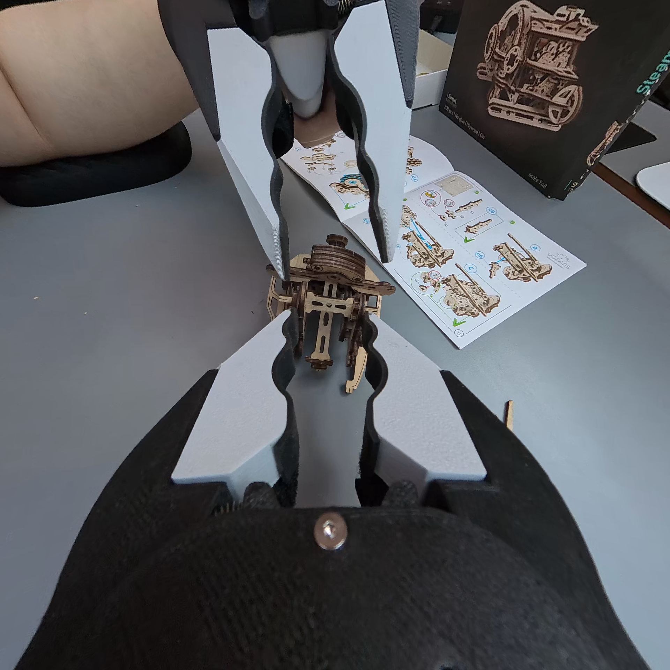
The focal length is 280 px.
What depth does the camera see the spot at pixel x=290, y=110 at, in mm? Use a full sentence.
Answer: The distance from the camera to the spot at pixel x=290, y=110 is 164 mm.
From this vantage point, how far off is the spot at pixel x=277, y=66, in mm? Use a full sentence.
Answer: The spot at pixel x=277, y=66 is at a depth of 141 mm.
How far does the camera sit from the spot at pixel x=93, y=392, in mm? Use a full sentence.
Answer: The depth of the spot at pixel x=93, y=392 is 185 mm.
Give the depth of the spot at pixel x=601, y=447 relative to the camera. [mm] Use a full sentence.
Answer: The estimated depth of the spot at pixel x=601, y=447 from the camera is 166 mm.
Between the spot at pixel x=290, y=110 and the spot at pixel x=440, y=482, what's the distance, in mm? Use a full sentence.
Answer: A string stretched from the spot at pixel x=290, y=110 to the spot at pixel x=440, y=482 would measure 199 mm.
